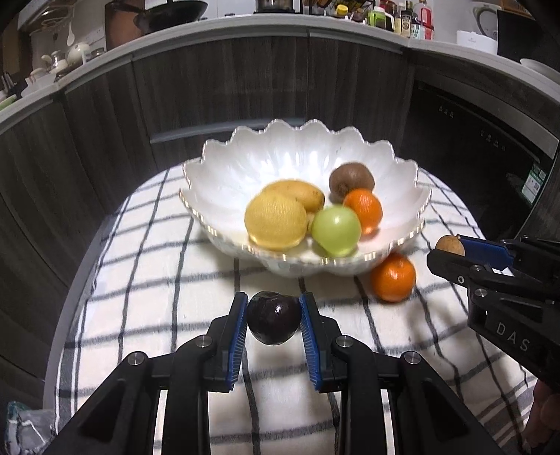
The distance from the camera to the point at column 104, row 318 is 16.7 cm.
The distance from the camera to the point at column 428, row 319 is 17.5 cm.
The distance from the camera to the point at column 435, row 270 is 13.0 cm.
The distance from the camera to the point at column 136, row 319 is 17.3 cm.
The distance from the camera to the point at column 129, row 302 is 18.6 cm.
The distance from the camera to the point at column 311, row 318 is 8.9 cm.
